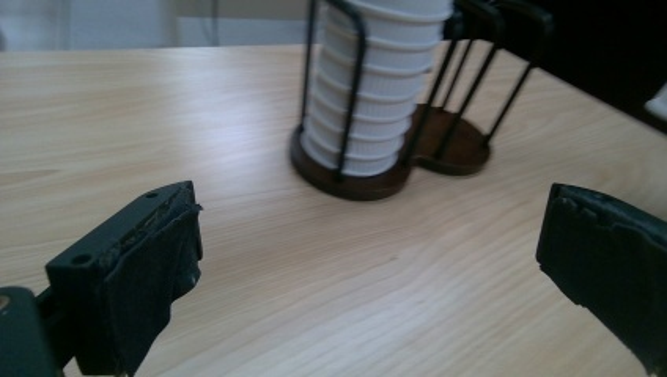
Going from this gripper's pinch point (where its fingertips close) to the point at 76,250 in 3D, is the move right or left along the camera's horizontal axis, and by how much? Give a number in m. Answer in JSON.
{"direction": "left", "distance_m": 0.052}

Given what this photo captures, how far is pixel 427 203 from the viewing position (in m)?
0.272

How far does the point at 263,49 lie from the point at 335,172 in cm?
26.4

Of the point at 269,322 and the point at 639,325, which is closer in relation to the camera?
the point at 639,325

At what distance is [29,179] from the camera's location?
21.8 centimetres

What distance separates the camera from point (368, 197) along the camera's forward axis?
258 mm

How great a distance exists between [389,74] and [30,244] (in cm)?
22.5

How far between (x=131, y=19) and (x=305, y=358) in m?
2.381

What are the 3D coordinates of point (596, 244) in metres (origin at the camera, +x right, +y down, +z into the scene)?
(0.056, 0.012, 0.073)

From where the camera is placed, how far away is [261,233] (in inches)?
8.71

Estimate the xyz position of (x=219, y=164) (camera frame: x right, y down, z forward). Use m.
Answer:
(-0.088, -0.019, 0.262)

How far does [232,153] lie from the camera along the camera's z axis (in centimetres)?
27.4

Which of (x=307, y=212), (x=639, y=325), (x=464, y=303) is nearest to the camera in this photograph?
(x=639, y=325)

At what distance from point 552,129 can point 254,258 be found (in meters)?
0.399

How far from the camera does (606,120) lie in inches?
18.64

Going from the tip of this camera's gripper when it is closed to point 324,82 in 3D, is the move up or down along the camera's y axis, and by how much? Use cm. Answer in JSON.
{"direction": "up", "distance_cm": 7.4}

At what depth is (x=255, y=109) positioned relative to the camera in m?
0.329

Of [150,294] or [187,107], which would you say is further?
[187,107]

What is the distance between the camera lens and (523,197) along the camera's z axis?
30.2cm

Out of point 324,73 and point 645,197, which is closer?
point 324,73

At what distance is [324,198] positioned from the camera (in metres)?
0.255

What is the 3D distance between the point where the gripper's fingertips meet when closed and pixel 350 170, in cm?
14.8

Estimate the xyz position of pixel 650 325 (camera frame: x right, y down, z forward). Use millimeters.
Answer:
(60, 26, 64)

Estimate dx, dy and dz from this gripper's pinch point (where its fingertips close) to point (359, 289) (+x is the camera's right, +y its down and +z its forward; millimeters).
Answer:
(6, 58, 92)

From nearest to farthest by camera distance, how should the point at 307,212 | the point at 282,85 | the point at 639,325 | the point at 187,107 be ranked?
1. the point at 639,325
2. the point at 307,212
3. the point at 187,107
4. the point at 282,85

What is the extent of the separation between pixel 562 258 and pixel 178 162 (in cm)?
24.6

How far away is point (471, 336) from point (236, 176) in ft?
0.618
